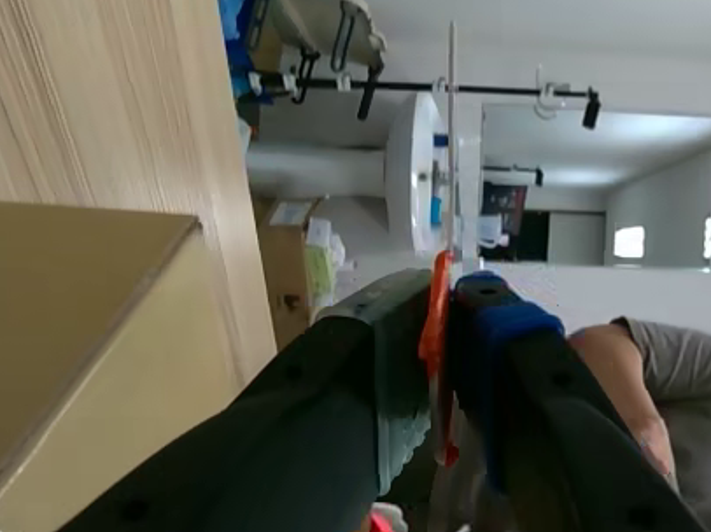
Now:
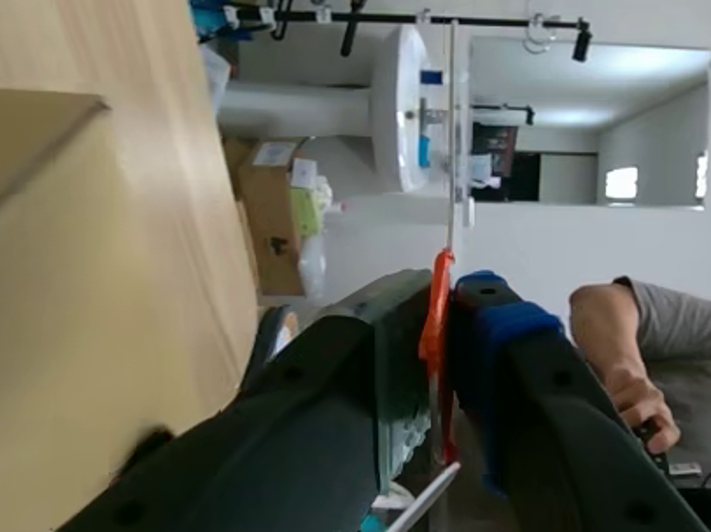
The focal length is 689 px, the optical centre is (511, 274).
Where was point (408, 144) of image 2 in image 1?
[421, 204]
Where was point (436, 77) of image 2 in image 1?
[446, 140]
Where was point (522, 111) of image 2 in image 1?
[532, 172]
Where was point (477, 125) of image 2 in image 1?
[487, 184]
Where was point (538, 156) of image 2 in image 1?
[547, 215]
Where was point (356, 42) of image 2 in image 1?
[372, 107]
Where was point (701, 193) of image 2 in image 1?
[708, 254]
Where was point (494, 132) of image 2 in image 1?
[504, 191]
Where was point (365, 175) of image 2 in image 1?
[377, 234]
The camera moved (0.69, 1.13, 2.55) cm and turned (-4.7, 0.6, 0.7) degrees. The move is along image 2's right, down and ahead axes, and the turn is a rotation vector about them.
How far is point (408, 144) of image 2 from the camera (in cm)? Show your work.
In image 1: (421, 204)
Lens distortion: small
Corrected for the turn = (421, 204) rotated by (4.7, -0.6, -0.7) degrees = (411, 147)
Disparity in x = 411 - 408 = 3 px, too small to triangulate
Depth by eye ≈ 222.6 cm
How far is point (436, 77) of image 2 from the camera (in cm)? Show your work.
In image 1: (446, 140)
Lens distortion: small
Corrected for the turn = (446, 140) rotated by (4.7, -0.6, -0.7) degrees = (435, 81)
Disparity in y = 81 - 77 = 4 px, too small to triangulate
Depth by eye ≈ 234.0 cm
